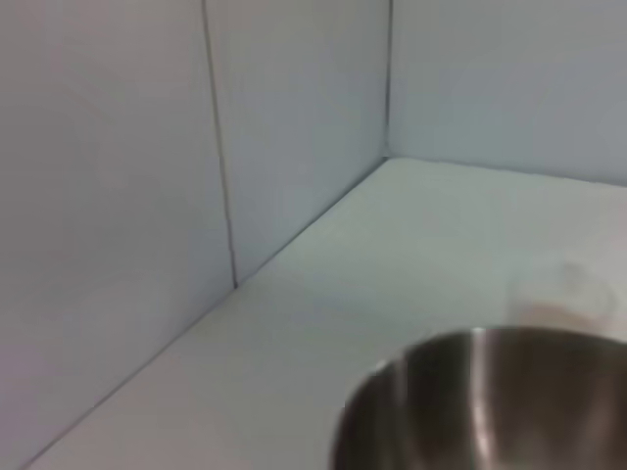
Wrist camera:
Input: Based on this photo, what's the distance between the surface at 603,373 and the surface at 444,125? (Unit: centimetres) Return JSON.
Output: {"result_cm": 54.4}
Input: How far is the surface at 603,373 from where the picture was taken? (Unit: centimetres) Return JSON.
Output: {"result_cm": 35.7}
Input: distance the surface at 496,156 and the surface at 164,270
(Unit: centimetres) Return JSON.
Output: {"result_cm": 52.8}
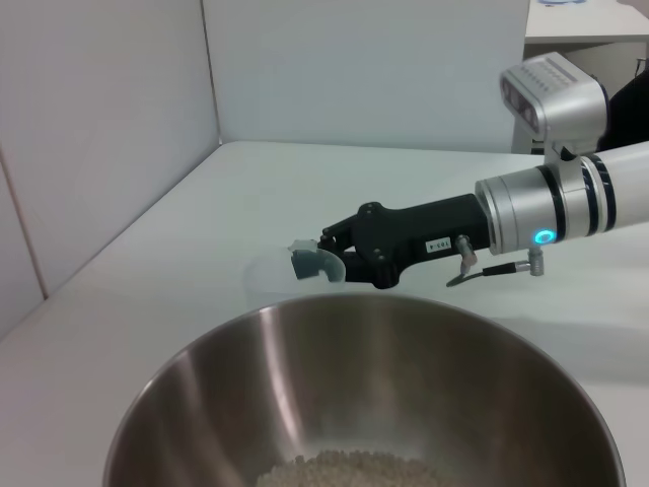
Input: Based on this photo, what's the distance between the surface at 44,150 and the surface at 206,23? (Unit: centimetres) Return JSON.
Output: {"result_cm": 36.1}
Input: How far is the surface at 261,179 from where the picture was taken? (Unit: centimetres) Return JSON.
Output: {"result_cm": 76.7}
Input: distance the surface at 450,51 and the surface at 493,197
(Unit: centimetres) Return JSON.
Output: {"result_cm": 39.4}
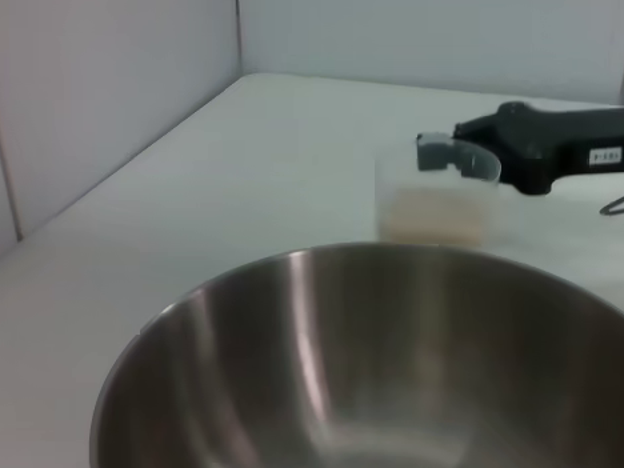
Input: Based on this photo, what's the distance between the surface at 300,416 and the surface at 522,134? (Unit: centimetres) Return JSON.
Output: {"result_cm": 23.3}
Input: How far is the surface at 114,139 from where the picture was taken? (Unit: centimetres) Return JSON.
Output: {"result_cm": 68.6}
Input: distance the surface at 288,398 and the surface at 362,447
(Unit: centimetres) Return JSON.
Output: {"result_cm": 4.3}
